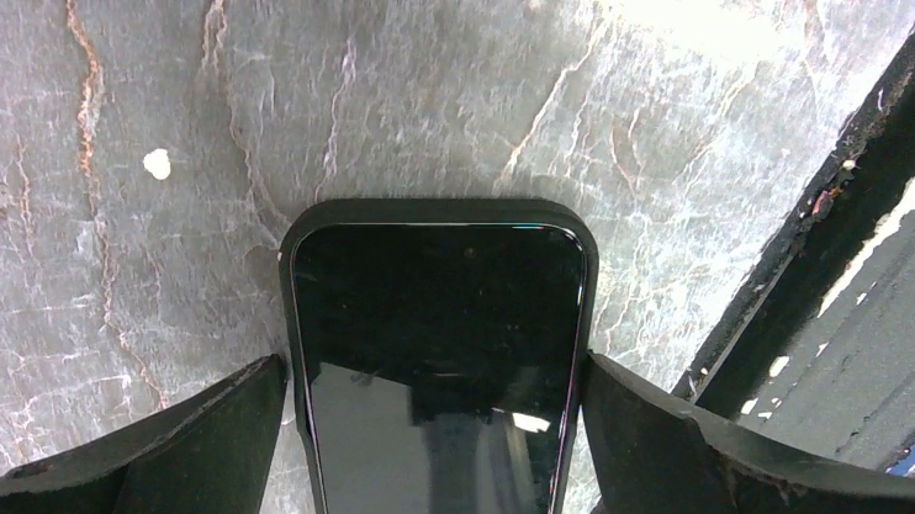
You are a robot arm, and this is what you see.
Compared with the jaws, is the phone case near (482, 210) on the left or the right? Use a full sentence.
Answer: To grasp the phone case near (482, 210), the jaws have to slide right.
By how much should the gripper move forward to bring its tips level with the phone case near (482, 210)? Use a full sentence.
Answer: In the gripper's forward direction, the gap from the tips to the phone case near (482, 210) measures 14 mm.
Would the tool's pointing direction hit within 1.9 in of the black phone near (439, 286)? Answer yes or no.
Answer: yes
